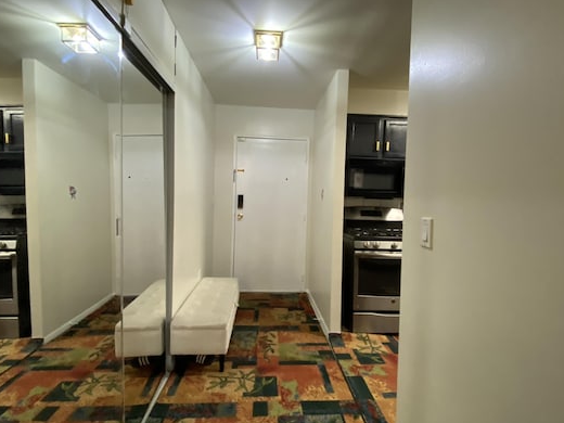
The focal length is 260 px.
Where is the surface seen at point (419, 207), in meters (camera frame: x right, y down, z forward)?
(0.57, -0.02, 1.07)

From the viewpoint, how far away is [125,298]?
144 cm

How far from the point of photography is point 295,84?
270 cm

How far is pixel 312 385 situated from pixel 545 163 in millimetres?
1936

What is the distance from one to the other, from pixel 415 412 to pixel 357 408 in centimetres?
78

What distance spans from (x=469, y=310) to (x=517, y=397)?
22cm

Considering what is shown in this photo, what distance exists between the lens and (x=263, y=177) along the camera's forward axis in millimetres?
3516

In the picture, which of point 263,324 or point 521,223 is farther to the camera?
point 263,324

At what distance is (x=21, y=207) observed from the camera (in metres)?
0.86

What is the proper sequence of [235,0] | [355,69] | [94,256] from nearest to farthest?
[94,256], [235,0], [355,69]

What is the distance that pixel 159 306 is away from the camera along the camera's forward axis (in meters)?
1.82

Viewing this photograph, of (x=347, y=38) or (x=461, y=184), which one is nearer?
(x=461, y=184)

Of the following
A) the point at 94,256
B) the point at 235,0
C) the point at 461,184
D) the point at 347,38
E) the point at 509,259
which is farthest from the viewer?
the point at 347,38

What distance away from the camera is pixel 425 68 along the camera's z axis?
40.2 inches

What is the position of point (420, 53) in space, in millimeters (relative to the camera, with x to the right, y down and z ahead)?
(578, -664, 1058)

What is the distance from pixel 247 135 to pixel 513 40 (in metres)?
3.06

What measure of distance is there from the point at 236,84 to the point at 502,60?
2537 mm

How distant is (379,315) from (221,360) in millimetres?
1567

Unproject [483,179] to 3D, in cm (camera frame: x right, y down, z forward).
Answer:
(59, -10, 75)

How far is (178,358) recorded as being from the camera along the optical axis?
79.6 inches

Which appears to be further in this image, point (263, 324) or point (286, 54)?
point (263, 324)

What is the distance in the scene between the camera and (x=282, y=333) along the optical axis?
2591 millimetres

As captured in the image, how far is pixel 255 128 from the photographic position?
3455mm
